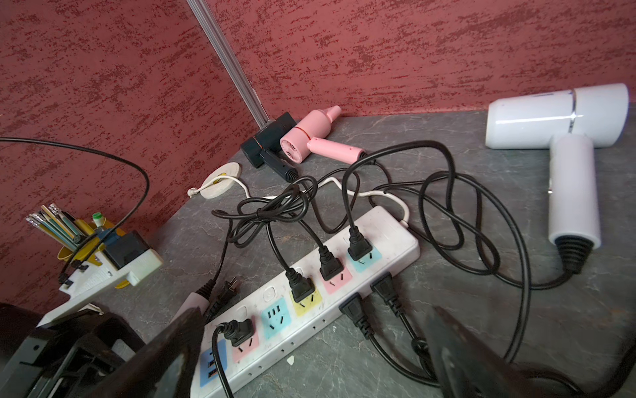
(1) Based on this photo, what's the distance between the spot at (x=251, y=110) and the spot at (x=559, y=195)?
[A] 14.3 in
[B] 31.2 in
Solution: [B] 31.2 in
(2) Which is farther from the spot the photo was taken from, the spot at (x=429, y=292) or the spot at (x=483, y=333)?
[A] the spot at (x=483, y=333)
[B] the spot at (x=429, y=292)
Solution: [B] the spot at (x=429, y=292)
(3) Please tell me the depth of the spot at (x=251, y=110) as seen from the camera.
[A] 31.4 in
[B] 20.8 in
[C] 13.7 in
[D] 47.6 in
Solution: [A] 31.4 in
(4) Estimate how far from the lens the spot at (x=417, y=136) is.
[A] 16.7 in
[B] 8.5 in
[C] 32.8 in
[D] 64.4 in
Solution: [A] 16.7 in
